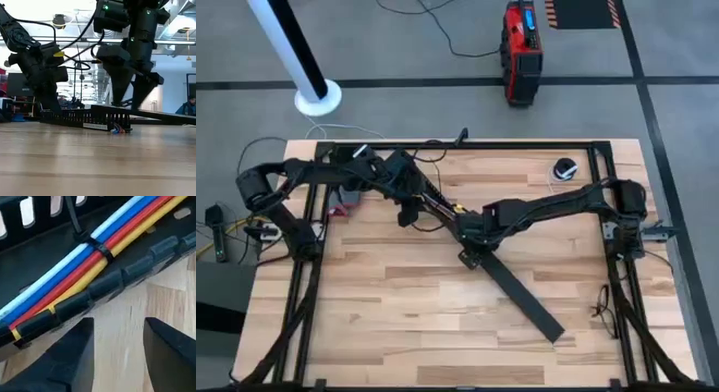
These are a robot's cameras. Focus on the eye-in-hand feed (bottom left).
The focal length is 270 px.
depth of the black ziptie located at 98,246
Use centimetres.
12.4cm.

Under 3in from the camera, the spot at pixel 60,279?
No.

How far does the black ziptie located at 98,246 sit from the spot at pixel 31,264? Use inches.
1.4in.

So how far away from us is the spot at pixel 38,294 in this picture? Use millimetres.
111mm.

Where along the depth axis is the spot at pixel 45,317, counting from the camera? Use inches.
3.3in.

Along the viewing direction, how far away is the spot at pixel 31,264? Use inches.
5.2in.

